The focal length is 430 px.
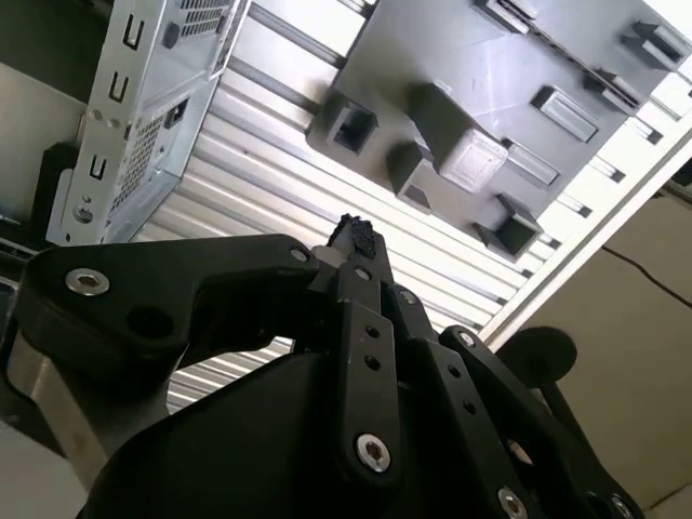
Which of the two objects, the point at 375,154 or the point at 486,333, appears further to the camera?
the point at 486,333

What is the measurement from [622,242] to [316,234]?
4.229 ft

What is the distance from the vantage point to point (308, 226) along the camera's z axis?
1.289 feet

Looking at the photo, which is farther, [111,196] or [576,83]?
[576,83]

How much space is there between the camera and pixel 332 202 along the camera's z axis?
0.38m

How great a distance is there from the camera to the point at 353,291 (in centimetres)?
10.4

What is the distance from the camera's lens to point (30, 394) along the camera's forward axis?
7.1 cm

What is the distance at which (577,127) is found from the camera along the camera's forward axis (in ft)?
1.10

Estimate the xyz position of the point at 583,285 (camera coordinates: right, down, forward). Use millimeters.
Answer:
(796, 91, 1418)

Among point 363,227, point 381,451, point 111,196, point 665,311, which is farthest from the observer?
point 665,311

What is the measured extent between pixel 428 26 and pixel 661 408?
212.9 centimetres

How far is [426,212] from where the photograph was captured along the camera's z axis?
1.123 feet

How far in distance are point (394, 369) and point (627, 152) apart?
0.38 m

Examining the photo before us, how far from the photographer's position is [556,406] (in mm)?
1515

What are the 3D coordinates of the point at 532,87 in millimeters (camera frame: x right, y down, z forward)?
(143, -131, 324)

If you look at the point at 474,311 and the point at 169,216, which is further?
the point at 474,311

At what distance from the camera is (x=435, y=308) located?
0.45 m

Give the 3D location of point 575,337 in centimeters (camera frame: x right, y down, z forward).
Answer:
(84.3, 28.9, 155.1)

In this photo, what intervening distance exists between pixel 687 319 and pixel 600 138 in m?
1.60

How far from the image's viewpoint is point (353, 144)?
0.32 meters

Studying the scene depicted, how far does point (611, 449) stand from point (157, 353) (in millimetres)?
2420

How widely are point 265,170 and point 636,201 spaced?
0.34 m

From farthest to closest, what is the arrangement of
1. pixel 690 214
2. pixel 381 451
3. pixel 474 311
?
pixel 690 214, pixel 474 311, pixel 381 451
